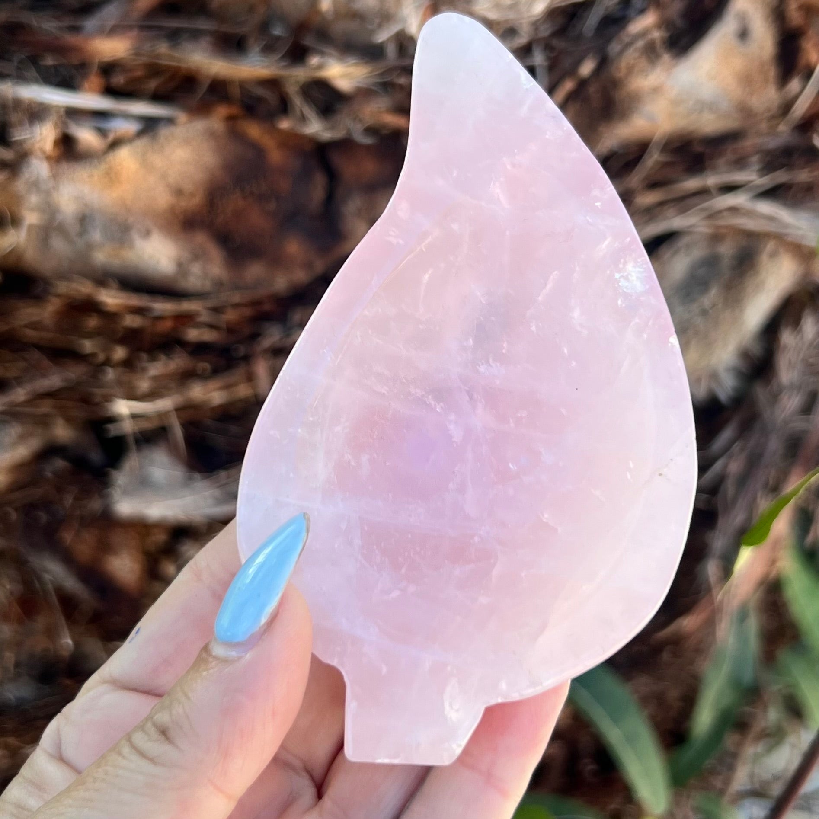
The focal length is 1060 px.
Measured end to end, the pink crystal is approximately 14.1 centimeters.
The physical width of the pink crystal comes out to 8.5 centimeters.
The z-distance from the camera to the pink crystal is 21.3 centimeters.
